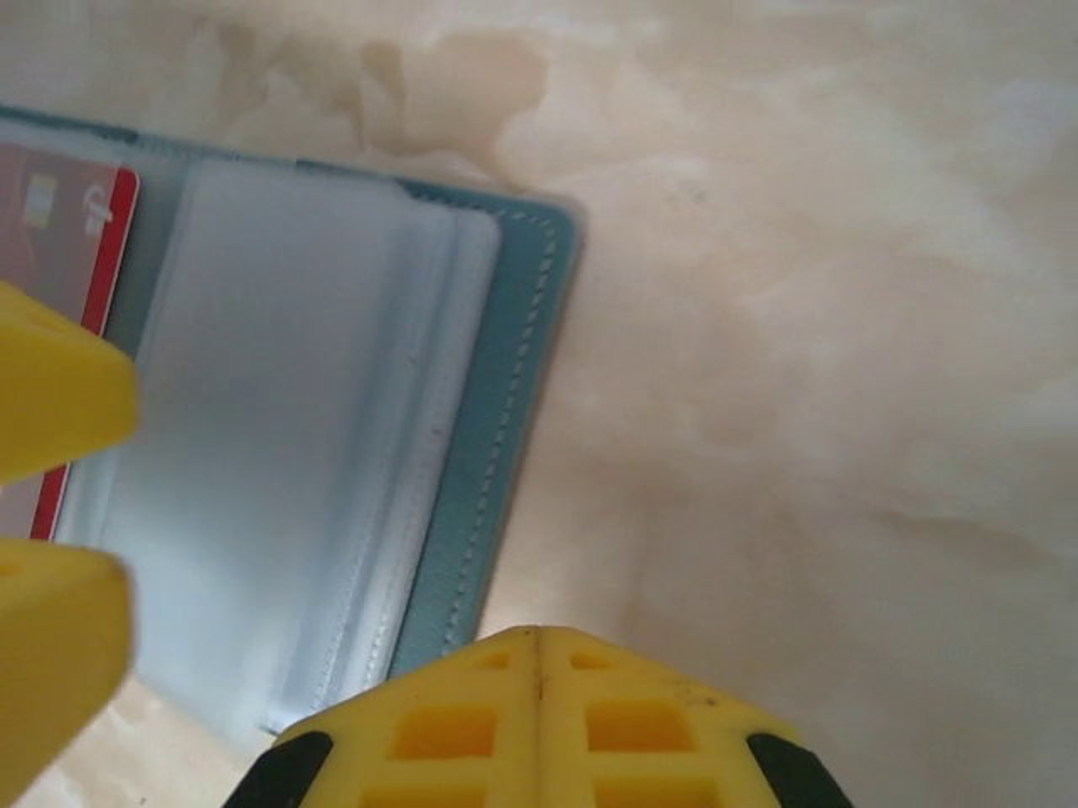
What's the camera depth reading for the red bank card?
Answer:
0.135 meters
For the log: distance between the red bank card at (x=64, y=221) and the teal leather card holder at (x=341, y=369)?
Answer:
0.073 meters
